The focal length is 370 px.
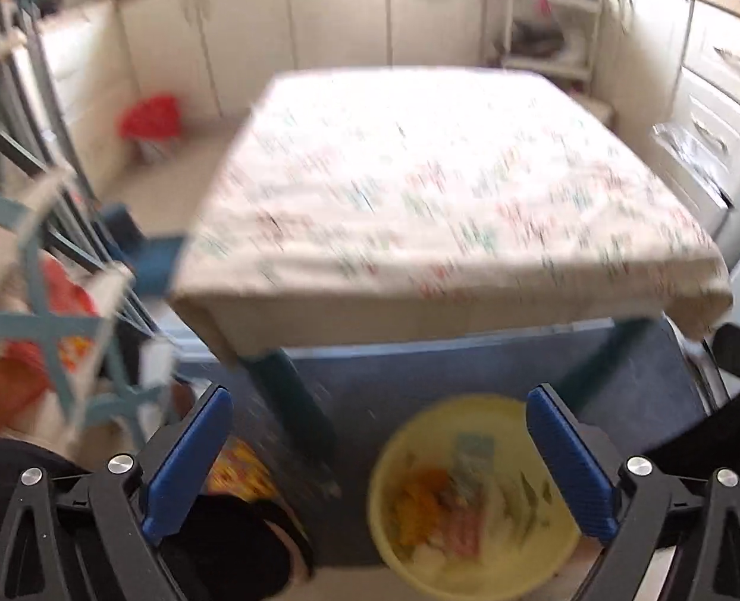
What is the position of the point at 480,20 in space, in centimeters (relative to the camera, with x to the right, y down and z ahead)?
(41.3, -105.1, 103.6)

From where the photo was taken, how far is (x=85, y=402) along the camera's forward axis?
292mm

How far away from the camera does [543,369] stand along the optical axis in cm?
64.5

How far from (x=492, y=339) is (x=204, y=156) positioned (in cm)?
124.6

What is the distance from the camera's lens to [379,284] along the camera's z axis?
0.237 meters

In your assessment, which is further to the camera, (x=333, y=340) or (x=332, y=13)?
(x=332, y=13)

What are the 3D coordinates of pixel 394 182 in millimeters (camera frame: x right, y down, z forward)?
(22, -106, 317)

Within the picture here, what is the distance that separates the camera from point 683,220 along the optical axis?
265 millimetres

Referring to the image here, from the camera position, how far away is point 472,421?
1.258 feet

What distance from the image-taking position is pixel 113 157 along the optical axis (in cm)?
110.7

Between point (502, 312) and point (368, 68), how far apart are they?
1339 millimetres

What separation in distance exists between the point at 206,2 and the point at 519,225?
4.809ft

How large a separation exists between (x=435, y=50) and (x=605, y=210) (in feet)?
4.067

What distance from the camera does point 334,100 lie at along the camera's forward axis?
464mm

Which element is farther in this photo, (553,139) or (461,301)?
(553,139)

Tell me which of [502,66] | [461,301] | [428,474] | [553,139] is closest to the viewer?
[461,301]

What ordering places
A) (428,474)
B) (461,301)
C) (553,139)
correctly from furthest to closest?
(428,474), (553,139), (461,301)

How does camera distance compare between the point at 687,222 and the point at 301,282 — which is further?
the point at 687,222

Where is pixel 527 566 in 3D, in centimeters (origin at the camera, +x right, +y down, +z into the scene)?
(16.1, 28.0, 28.2)

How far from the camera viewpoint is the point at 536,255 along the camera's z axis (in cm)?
24.6

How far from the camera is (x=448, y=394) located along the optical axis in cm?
63.1

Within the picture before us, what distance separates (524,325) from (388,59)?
1324mm

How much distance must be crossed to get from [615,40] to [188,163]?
1.636 m
